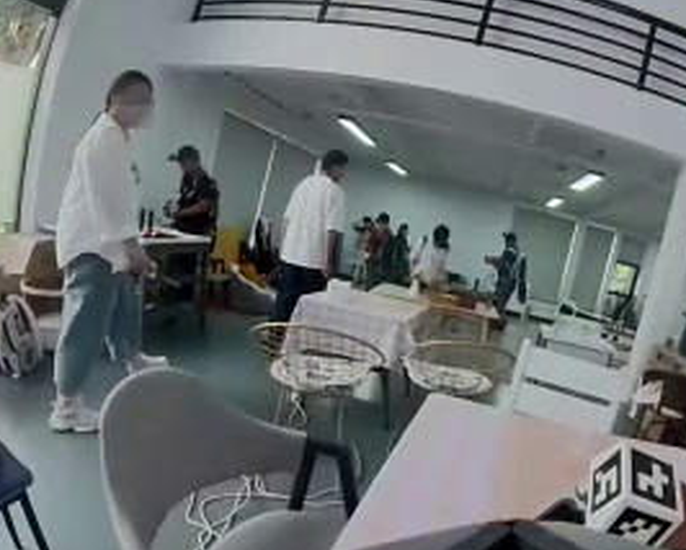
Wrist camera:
point (207, 135)/point (215, 522) farther from lens: point (207, 135)
camera-to-point (297, 422) distance (cm): 231
point (661, 86) z-depth (cm): 259
